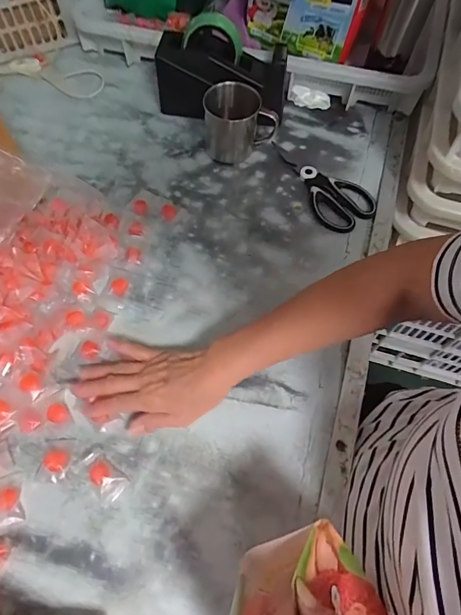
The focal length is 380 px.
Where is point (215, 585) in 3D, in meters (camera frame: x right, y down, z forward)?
(-0.015, 0.259, 0.348)

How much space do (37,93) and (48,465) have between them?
2.114 ft

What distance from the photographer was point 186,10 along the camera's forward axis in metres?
0.699

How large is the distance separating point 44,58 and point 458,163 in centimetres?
70.8

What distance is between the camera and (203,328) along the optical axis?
0.473m

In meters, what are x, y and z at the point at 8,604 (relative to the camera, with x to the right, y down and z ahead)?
(-0.204, 0.273, 0.332)

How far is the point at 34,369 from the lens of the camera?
422 mm

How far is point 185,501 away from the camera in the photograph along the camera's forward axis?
383 mm

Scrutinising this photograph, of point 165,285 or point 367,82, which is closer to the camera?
point 165,285

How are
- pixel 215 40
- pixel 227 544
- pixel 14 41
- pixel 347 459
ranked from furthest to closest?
pixel 14 41, pixel 215 40, pixel 347 459, pixel 227 544

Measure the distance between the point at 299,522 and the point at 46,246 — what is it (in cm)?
43.1

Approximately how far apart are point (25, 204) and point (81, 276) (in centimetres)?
10.5

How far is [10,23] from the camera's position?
673 millimetres

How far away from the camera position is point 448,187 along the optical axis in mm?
539

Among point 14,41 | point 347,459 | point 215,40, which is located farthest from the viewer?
point 14,41

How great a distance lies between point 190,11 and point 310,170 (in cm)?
39.9

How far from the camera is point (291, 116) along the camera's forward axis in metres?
0.665

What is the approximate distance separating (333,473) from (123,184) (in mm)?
485

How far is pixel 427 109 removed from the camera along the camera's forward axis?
0.626 meters

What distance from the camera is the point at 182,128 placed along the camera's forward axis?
64.2 centimetres

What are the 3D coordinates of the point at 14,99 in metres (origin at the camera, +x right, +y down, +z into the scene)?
(-0.389, -0.372, 0.681)

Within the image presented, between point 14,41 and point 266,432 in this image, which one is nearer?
point 266,432
